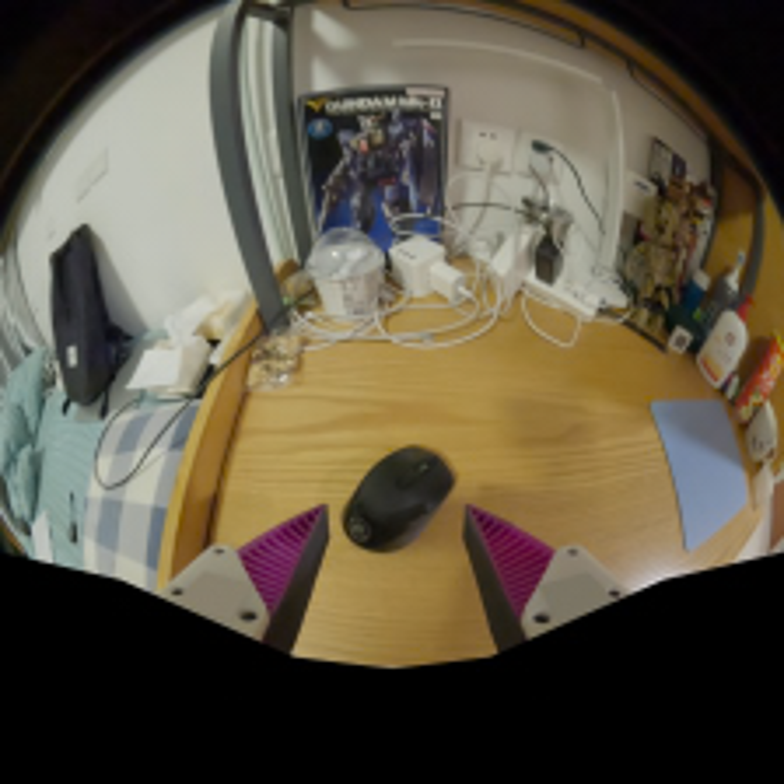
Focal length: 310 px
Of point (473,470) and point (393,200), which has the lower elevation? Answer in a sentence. Point (473,470) is lower.
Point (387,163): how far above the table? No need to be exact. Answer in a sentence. It's 7 in up.
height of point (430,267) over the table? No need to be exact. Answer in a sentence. It's 2 in up.
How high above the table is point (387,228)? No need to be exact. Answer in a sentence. Its height is 3 in.
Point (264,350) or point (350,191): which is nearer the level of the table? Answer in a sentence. Point (264,350) is lower.
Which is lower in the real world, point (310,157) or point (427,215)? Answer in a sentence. Point (427,215) is lower.
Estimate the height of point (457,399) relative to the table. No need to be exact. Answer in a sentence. Its height is 0 in.
